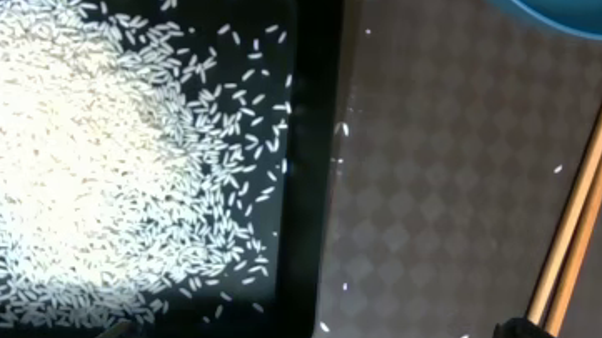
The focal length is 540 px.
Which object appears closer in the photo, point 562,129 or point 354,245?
point 354,245

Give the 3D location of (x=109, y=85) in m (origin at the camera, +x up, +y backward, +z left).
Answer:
(0.037, -0.241, 0.084)

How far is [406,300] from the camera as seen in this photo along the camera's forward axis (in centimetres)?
28.3

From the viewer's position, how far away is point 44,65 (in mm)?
234

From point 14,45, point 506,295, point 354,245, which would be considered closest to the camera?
point 14,45

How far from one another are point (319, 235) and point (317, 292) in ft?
0.084

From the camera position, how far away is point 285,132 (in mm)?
261

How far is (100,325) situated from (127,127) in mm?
90

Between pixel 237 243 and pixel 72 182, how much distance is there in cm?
7.9

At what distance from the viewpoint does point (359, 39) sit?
0.267m

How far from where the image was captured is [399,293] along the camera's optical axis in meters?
0.282

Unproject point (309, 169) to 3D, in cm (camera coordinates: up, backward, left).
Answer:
(0.0, -25.4, -0.4)

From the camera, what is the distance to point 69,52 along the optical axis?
0.773 feet

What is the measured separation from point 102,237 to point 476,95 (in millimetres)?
198

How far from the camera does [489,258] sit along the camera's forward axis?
293mm

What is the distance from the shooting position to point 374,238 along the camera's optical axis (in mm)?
277

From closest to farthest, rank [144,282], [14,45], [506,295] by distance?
[14,45], [144,282], [506,295]

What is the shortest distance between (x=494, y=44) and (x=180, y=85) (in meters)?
0.165

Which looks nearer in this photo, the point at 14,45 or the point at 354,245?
the point at 14,45

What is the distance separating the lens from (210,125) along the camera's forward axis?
0.252 metres

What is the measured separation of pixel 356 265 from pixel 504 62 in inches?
5.31

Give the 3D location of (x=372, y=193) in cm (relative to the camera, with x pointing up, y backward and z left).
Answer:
(-1.3, -27.5, -3.7)

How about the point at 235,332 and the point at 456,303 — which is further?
the point at 456,303
